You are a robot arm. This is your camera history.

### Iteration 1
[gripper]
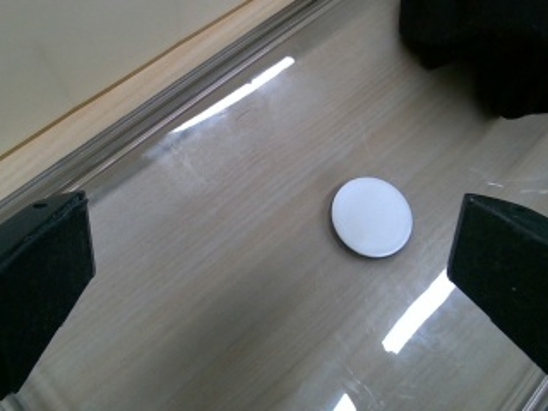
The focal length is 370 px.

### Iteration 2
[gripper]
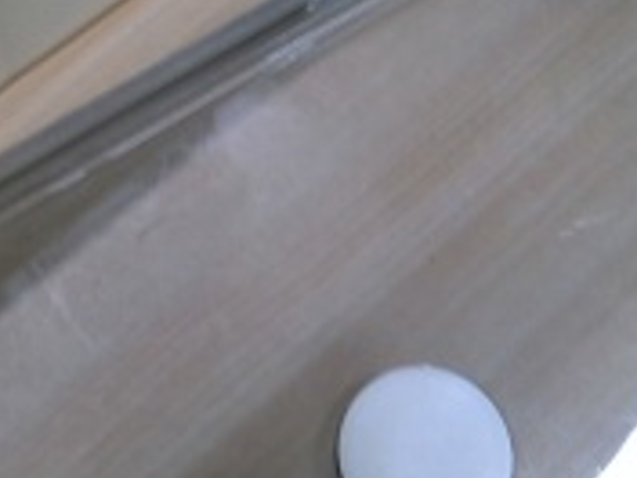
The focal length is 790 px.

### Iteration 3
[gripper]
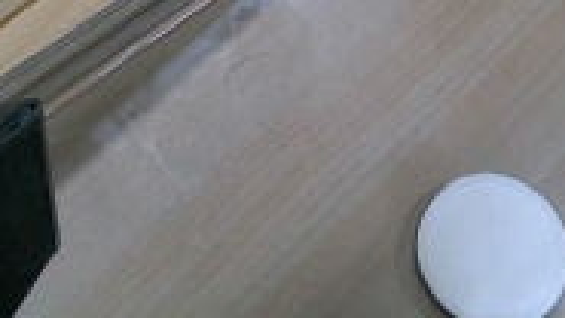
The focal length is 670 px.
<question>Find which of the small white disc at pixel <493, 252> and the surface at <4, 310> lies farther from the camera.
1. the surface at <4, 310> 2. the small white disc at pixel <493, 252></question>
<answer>2</answer>
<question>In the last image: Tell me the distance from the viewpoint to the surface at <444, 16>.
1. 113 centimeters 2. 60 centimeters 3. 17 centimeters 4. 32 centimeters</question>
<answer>3</answer>
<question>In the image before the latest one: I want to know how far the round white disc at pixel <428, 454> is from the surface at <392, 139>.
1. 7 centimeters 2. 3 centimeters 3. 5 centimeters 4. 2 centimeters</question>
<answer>1</answer>
